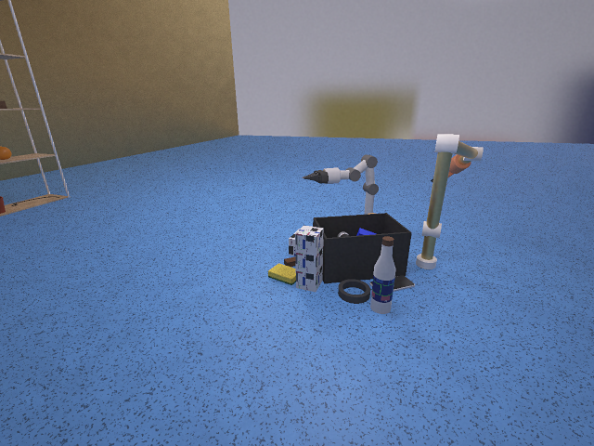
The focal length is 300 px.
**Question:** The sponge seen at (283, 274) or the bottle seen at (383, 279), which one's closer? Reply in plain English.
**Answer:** Closer: the bottle

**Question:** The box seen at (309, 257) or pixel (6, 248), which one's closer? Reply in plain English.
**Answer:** Closer: the box seen at (309, 257)

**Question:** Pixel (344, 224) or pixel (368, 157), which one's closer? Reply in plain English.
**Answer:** Closer: pixel (344, 224)

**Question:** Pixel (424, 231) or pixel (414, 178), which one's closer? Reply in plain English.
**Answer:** Closer: pixel (424, 231)

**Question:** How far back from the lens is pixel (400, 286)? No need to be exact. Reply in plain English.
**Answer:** 100 cm from the camera.

